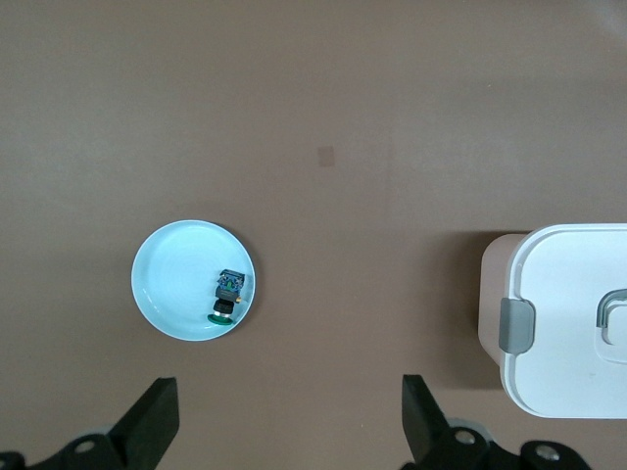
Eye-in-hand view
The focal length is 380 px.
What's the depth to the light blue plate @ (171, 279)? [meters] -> 0.577 meters
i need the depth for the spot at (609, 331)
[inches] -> 17.0 inches
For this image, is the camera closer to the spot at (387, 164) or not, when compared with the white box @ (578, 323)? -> no
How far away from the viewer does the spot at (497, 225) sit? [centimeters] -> 57.8 centimeters
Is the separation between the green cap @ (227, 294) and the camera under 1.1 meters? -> yes
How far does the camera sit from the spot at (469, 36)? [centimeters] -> 55.1 centimeters
